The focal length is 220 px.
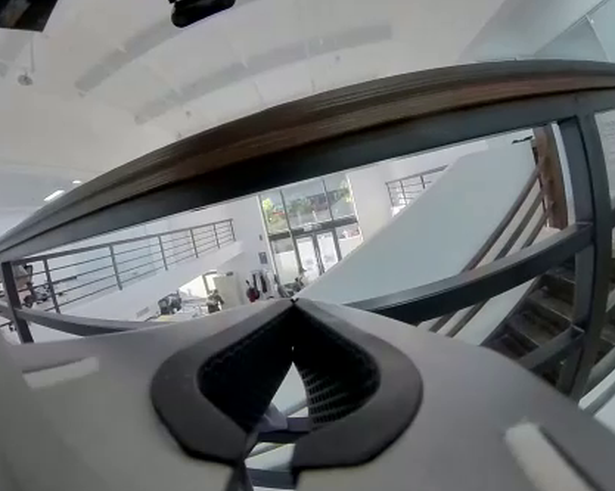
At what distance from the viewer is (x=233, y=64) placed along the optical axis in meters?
2.679

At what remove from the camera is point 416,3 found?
5.281ft

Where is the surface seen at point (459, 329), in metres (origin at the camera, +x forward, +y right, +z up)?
(1.552, 1.148, -0.681)

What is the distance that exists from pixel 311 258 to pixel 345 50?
5.924 m

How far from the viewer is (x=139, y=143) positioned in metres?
3.406

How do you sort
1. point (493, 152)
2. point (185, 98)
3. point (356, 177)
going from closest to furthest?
point (493, 152)
point (185, 98)
point (356, 177)

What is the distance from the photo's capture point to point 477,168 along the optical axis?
135.1cm

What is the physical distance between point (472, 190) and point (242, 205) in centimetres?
658.6

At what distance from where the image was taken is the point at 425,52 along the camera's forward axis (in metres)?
2.114

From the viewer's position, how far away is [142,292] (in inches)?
127.64

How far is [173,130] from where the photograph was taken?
13.429 feet

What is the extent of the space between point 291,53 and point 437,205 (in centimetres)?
320.0

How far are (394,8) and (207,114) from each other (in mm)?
3964

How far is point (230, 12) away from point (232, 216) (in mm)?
5964

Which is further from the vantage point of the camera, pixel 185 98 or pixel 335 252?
pixel 335 252

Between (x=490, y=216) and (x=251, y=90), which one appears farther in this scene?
(x=251, y=90)

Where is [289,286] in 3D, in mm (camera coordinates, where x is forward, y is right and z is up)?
(7690, -592, -1410)

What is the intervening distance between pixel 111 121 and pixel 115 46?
5.237 feet

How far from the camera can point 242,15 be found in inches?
69.10

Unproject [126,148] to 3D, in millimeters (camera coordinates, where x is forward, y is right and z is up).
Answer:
(3115, -3334, 1633)

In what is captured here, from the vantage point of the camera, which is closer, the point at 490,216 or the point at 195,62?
the point at 490,216

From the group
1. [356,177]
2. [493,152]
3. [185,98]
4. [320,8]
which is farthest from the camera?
[356,177]

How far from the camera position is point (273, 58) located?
272.2 cm
